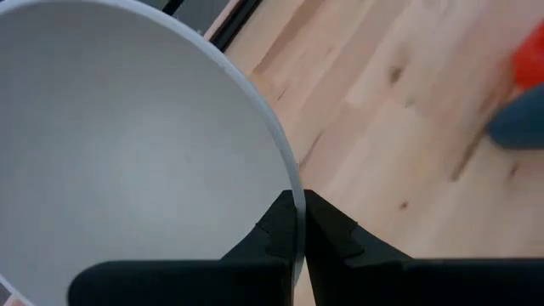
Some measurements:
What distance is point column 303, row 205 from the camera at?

From the viewpoint of this photo, point column 303, row 205 is 89 millimetres away.

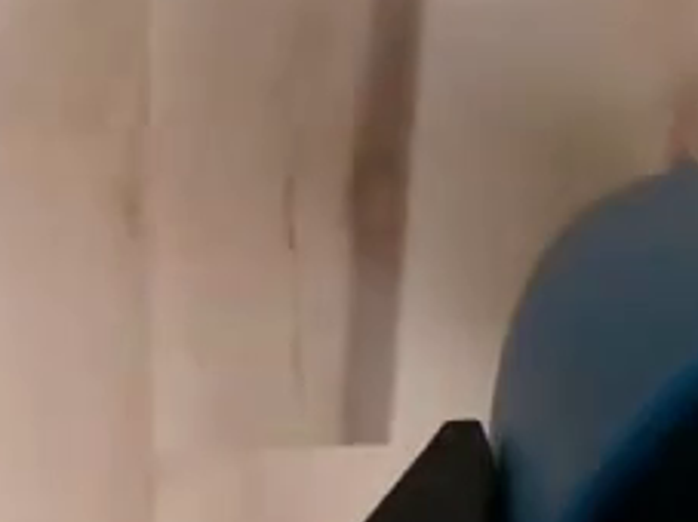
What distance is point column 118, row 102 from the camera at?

From the viewpoint of this photo, point column 118, row 102 is 164 millimetres away.

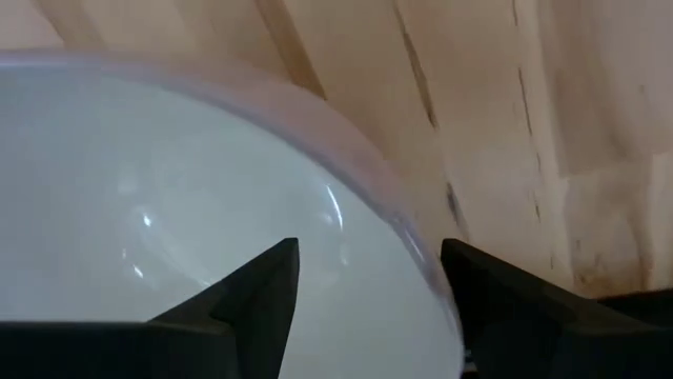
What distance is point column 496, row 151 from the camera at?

From the viewpoint of this photo, point column 496, row 151 is 154 millimetres away.

